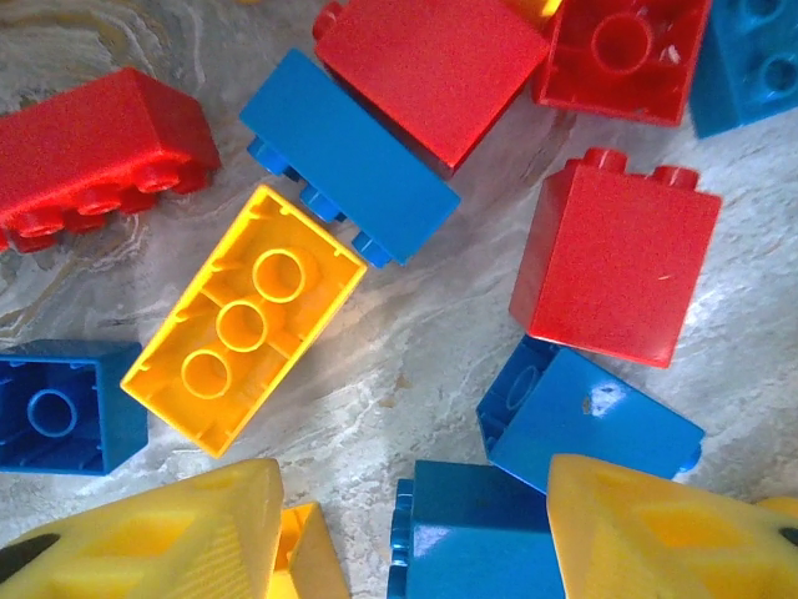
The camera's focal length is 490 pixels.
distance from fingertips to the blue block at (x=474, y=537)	33 mm
